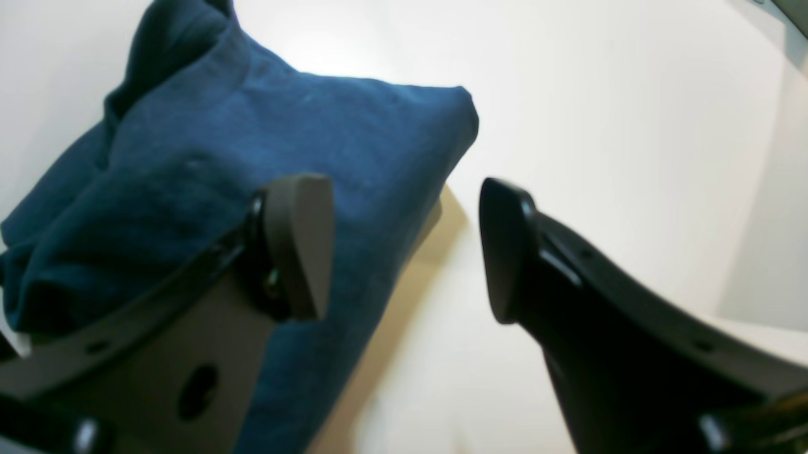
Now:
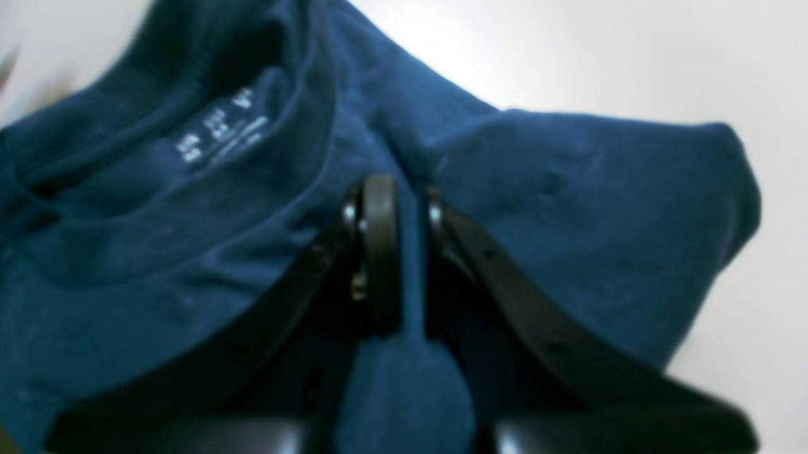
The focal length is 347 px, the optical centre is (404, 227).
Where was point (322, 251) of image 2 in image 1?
on the gripper
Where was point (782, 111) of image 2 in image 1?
[520, 112]
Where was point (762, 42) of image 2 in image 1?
[509, 79]
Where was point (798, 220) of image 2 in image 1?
[529, 164]
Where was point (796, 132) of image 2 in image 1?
[527, 122]
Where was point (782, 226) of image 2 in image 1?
[522, 167]
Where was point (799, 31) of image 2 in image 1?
[527, 73]
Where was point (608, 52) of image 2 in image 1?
[432, 82]
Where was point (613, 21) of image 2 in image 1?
[434, 66]
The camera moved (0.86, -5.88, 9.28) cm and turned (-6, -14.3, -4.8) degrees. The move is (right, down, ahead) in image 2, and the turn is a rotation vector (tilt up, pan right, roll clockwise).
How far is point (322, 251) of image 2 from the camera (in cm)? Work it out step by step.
Same point in image 1: it moves with the camera, so can't triangulate
Estimated depth ~ 8.4 cm
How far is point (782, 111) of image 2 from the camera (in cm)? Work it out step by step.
Same point in image 1: (520, 112)
Lens distortion: too large to triangulate
Estimated depth ~ 13.7 cm
